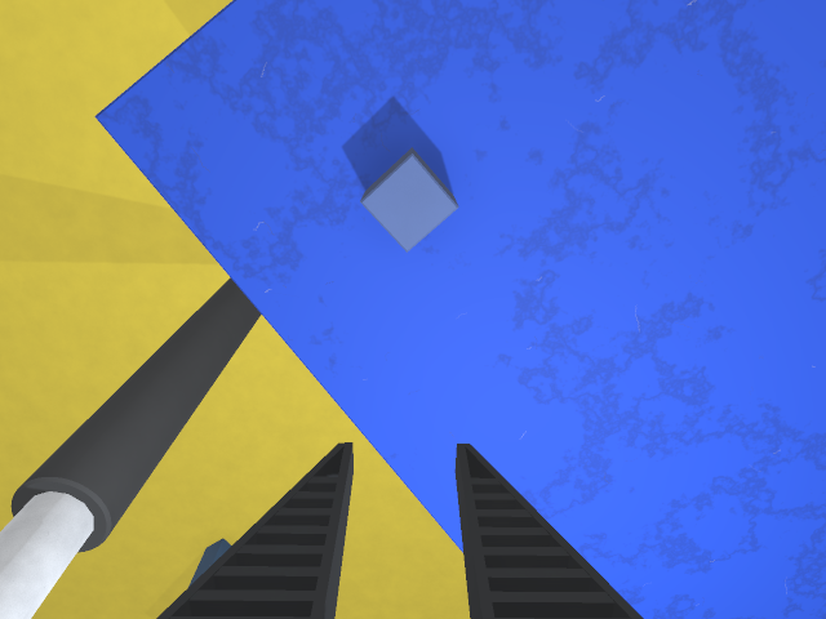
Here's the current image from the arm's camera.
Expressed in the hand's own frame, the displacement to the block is zero inches right, zero inches up and ten inches forward.
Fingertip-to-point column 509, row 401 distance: fourteen inches.
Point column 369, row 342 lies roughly thirteen inches from the fingertips.
